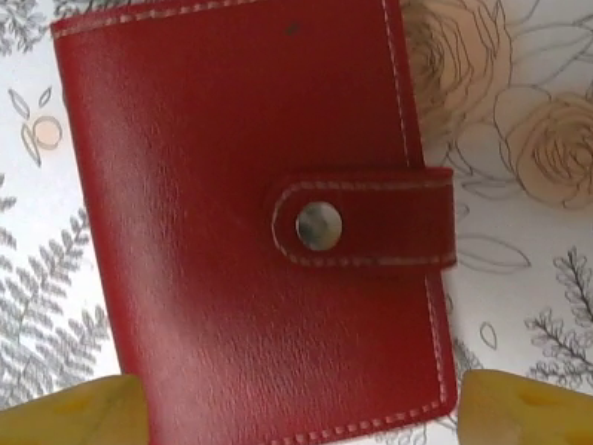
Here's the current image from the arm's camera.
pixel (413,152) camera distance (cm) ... 12.5
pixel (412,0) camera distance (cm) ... 13.0
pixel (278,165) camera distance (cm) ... 12.3
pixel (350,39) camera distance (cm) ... 12.0
